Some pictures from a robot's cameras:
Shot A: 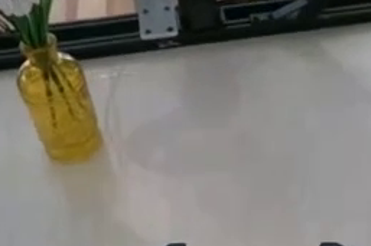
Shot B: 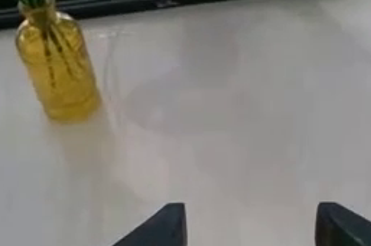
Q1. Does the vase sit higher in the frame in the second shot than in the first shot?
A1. yes

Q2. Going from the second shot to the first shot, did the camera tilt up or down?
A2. up

